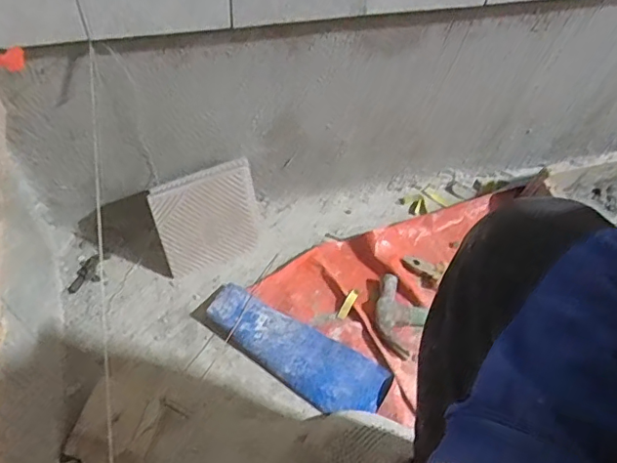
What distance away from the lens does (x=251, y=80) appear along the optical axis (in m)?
0.695

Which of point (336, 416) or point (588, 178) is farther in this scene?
point (588, 178)

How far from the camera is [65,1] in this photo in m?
0.537

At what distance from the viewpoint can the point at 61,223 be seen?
827 mm

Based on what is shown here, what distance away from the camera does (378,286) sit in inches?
33.58

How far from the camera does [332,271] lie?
0.876m

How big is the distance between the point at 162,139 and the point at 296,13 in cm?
26.0

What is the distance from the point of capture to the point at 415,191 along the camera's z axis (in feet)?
3.194

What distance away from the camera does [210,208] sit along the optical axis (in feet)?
2.669

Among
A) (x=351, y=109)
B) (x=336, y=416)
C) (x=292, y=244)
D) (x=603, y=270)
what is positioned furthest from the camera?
(x=292, y=244)

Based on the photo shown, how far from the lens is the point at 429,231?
0.920 m

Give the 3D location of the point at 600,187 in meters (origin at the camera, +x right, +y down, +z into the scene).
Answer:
(0.514, -0.077, 0.981)

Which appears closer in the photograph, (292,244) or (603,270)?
(603,270)

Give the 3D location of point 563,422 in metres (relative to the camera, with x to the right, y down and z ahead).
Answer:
(0.113, 0.085, 0.239)

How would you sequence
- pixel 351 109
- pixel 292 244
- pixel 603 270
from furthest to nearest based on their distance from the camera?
pixel 292 244 > pixel 351 109 > pixel 603 270

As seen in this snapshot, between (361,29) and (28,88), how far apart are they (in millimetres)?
394

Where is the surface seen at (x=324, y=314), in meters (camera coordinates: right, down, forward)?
(0.025, 0.128, 0.839)

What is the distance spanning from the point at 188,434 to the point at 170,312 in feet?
0.620

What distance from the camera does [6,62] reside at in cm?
50.9

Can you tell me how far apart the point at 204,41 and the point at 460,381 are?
17.80 inches

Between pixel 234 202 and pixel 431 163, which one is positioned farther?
pixel 431 163

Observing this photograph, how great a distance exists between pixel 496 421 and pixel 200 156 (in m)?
0.626

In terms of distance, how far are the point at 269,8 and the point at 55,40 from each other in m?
0.225
